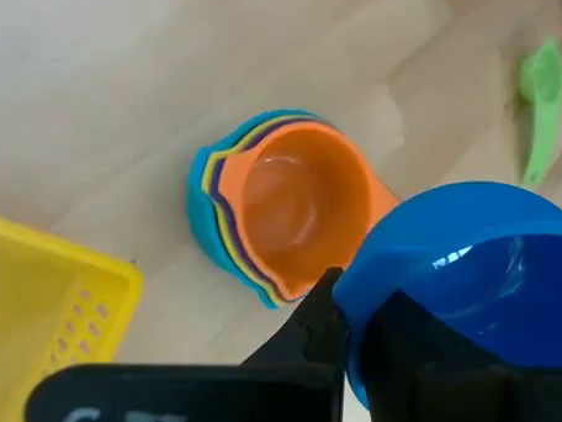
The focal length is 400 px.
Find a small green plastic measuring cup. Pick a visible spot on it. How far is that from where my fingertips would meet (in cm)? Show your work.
Where the fingertips would meet: pixel (347, 283), depth ~ 11.0 cm
Small green plastic measuring cup: pixel (541, 68), depth ~ 36.1 cm
Ahead = object depth - fingertip depth = 36.1 - 11.0 = 25.1 cm
Right of the fingertips ~ 20.1 cm
Down from the fingertips ~ -15.1 cm
Total distance = sqrt(ahead**2 + right**2 + down**2) = sqrt(25.1**2 + 20.1**2 + (-15.1)**2) = 35.5 cm
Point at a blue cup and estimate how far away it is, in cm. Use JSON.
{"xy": [530, 280], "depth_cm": 11.4}
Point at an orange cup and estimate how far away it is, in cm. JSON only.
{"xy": [308, 196], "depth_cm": 21.2}
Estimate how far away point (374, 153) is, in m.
0.277
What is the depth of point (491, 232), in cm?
7.7
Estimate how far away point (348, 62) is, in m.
0.262
